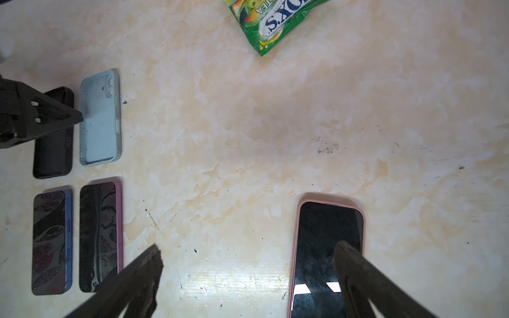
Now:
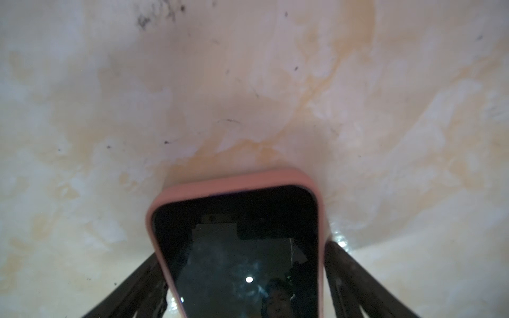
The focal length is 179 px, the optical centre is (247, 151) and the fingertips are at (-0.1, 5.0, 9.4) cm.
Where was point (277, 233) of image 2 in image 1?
[347, 230]
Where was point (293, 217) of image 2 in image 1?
[354, 224]
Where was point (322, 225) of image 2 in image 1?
[365, 237]
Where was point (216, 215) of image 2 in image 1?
[323, 209]
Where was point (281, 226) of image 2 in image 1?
[348, 225]
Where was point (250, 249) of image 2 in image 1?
[333, 231]
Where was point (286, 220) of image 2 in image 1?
[351, 224]
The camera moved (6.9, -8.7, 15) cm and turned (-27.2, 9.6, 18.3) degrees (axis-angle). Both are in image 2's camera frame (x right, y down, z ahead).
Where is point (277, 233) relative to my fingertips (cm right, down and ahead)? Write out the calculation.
Same point in image 1: (347, 230)
Lens distortion: small
Without the rotation = (347, 230) rotated by (27.2, -9.6, -18.3) degrees = (311, 113)
Parallax in y = 113 - 233 = -120 px
Pixels from centre = 113 - 151 = -38 px
Depth = (focal length · move down - pixels from centre · move ahead) / parallax = (179 · (-8.7) - (-38) · 15) / (-120) = (-1557.3 - (-570)) / (-120) = -987.3 / (-120) = 8.2 cm
Right of the camera ≈ 1.4 cm
Down from the camera ≈ 3.6 cm
Offset = (right, down, depth) - fingertips = (1.4, 3.6, 8.2) - (-0.1, 5.0, 9.4) = (1.5, -1.4, -1.2) cm
If I closed now, would that point be between the fingertips? no
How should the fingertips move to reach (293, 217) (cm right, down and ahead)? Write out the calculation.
Same point in image 1: (354, 224)
Lens distortion: small
Without the rotation = (354, 224) rotated by (27.2, -9.6, -18.3) degrees = (317, 106)
Parallax in y = 106 - 217 = -111 px
Pixels from centre = 106 - 151 = -45 px
Depth = (focal length · move down - pixels from centre · move ahead) / parallax = (179 · (-8.7) - (-45) · 15) / (-111) = (-1557.3 - (-675)) / (-111) = -882.3 / (-111) = 7.9 cm
Right of the camera = (x - centre x) · depth / focal length = (293 - 247) · 7.9 / 179 = 2.0 cm
Down from the camera = (y - centre y) · depth / focal length = (217 - 151) · 7.9 / 179 = 2.9 cm
Offset = (right, down, depth) - fingertips = (2.0, 2.9, 7.9) - (-0.1, 5.0, 9.4) = (2.1, -2.1, -1.5) cm
If I closed now, would that point be between the fingertips? no
